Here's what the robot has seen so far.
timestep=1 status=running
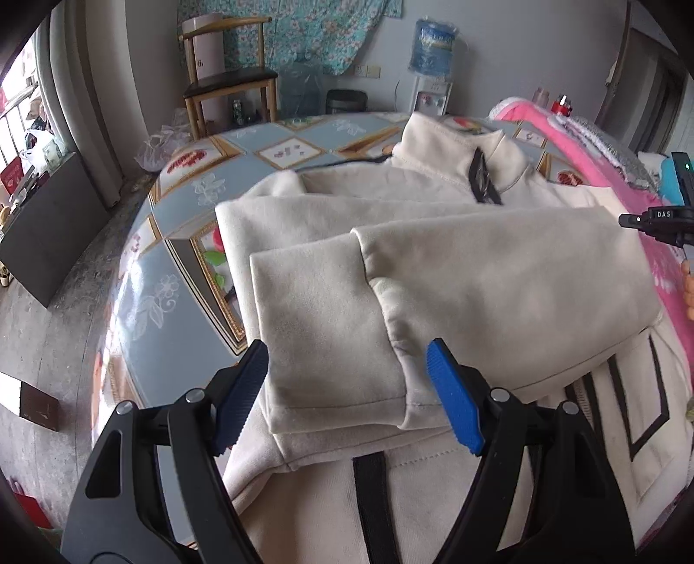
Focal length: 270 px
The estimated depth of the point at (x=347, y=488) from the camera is 10.2 cm.
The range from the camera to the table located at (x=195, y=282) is 17.6 cm.
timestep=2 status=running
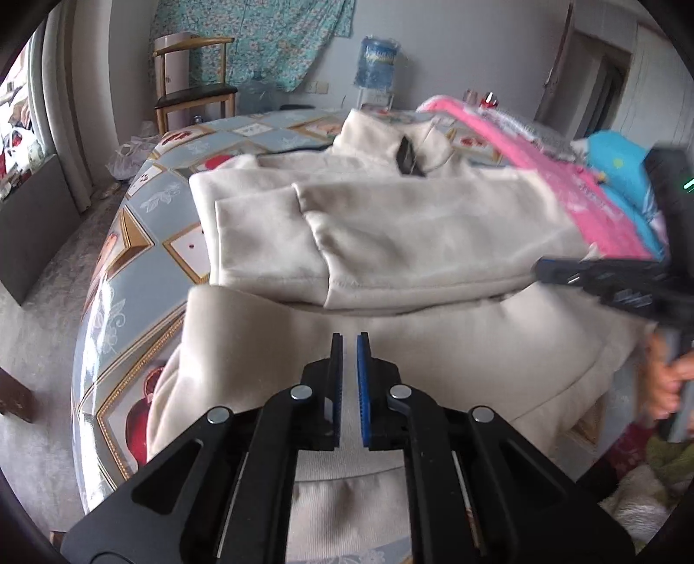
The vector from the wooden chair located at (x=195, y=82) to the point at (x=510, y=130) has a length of 183.3 cm.
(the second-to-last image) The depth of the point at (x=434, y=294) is 15.8 cm.
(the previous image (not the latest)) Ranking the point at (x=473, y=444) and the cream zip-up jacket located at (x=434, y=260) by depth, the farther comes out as the cream zip-up jacket located at (x=434, y=260).
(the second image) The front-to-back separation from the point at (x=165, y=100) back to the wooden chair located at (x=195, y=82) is 37.1 cm.
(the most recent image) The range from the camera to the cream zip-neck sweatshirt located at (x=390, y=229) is 22.7 cm.
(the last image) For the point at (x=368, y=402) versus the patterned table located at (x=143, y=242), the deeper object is the patterned table located at (x=143, y=242).
